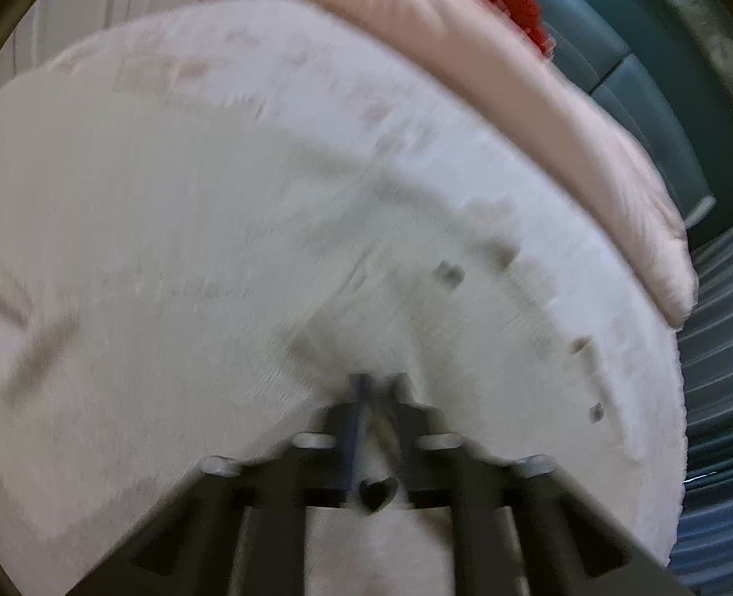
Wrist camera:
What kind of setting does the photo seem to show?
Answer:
It seems to show a bed indoors, with pale bedding on it.
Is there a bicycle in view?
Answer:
No, there isn't.
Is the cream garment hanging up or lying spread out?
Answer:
It is lying spread out.
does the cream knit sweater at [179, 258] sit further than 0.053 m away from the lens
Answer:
yes
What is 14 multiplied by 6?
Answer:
14 multiplied by 6 is 84.
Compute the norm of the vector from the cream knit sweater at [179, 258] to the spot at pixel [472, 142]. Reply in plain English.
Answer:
~0.349 m
